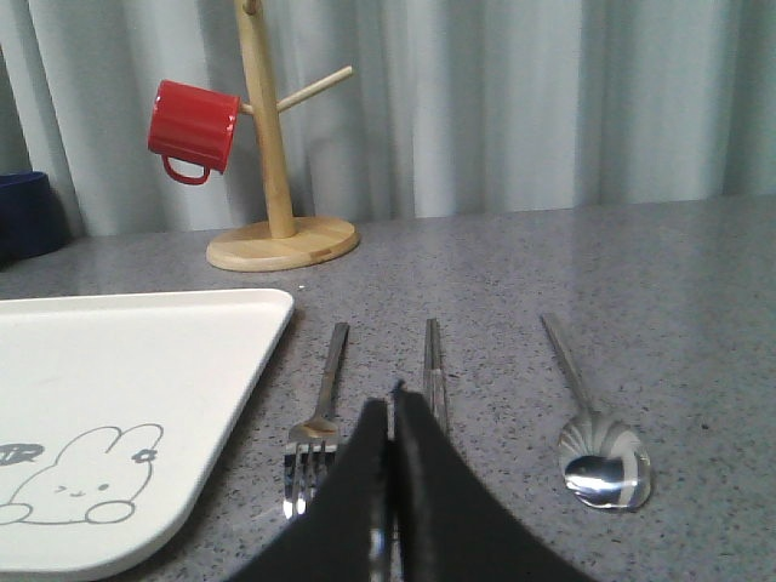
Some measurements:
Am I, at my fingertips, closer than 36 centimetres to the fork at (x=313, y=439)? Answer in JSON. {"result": true}
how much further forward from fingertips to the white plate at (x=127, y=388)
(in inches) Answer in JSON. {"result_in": 8.3}
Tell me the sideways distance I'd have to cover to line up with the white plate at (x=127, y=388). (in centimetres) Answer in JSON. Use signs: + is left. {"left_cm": 15.6}
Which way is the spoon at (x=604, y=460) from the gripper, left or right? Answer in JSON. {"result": "right"}
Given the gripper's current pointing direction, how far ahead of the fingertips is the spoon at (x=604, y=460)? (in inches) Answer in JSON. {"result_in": 4.4}
